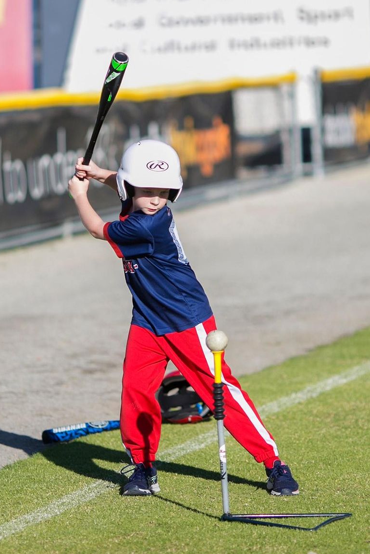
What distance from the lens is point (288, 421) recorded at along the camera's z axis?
47.7 feet

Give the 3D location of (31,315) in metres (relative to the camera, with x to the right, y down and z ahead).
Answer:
(-1.33, 0.34, 21.76)

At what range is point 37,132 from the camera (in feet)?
92.4

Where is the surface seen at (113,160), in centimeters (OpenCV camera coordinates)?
(-88, -142, 3079)

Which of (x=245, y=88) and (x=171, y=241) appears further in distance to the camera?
(x=245, y=88)

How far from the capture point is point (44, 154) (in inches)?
1122

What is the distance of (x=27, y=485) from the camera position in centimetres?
1240

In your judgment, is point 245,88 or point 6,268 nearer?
point 6,268

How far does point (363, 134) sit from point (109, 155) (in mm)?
11701

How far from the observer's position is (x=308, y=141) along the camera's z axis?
39.5 meters

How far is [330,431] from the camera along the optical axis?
14.1m

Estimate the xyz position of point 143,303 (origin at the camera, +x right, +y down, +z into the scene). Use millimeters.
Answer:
(-192, 124, 11651)

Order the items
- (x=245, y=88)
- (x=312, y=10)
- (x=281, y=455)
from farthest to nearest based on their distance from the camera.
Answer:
(x=312, y=10), (x=245, y=88), (x=281, y=455)

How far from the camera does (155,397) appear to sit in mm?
13245

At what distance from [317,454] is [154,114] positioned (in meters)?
19.5

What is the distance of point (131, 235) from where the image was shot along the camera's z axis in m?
11.3

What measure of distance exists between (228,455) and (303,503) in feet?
6.48

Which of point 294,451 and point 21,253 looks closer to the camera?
point 294,451

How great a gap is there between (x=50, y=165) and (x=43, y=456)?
15.4 m

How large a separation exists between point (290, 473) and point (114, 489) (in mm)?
958

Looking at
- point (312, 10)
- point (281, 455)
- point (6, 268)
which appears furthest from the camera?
point (312, 10)

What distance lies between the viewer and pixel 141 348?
11.7m

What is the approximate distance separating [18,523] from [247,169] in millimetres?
25979
